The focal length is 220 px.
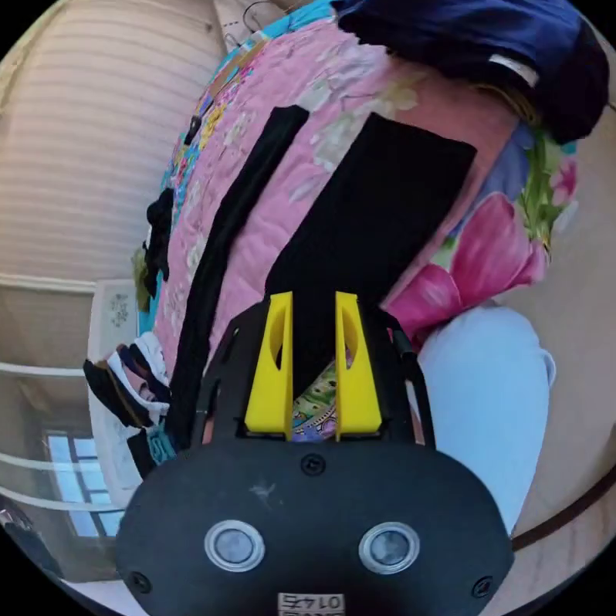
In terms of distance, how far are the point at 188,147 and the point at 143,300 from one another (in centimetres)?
89.9

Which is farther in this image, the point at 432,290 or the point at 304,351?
the point at 304,351

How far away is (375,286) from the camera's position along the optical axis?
169 millimetres

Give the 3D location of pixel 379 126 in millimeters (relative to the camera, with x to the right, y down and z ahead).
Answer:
(62, -157, 140)

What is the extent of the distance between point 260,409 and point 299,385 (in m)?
0.174

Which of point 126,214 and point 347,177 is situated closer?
point 347,177

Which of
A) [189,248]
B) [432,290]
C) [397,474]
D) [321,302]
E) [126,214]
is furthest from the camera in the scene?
[126,214]

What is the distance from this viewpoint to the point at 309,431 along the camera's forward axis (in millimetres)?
274

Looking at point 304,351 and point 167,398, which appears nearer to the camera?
point 304,351

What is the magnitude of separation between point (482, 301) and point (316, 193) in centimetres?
18.6

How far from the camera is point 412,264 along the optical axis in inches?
6.02

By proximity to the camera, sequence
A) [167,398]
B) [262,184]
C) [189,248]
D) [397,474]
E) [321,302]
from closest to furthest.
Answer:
[397,474] → [321,302] → [262,184] → [189,248] → [167,398]

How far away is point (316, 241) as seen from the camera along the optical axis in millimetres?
197

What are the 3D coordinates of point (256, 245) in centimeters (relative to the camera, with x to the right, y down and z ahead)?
(-6.8, -8.1, 27.2)

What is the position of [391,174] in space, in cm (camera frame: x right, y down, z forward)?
(6.7, -10.7, 14.5)

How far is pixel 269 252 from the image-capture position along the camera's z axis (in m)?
0.252

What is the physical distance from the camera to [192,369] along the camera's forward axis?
0.442 m

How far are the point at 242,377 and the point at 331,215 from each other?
0.531 feet

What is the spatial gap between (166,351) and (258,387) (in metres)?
0.818

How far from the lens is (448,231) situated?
0.433ft

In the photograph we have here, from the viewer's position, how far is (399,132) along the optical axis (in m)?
0.133

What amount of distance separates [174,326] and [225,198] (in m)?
0.459

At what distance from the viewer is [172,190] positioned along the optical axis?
807 millimetres
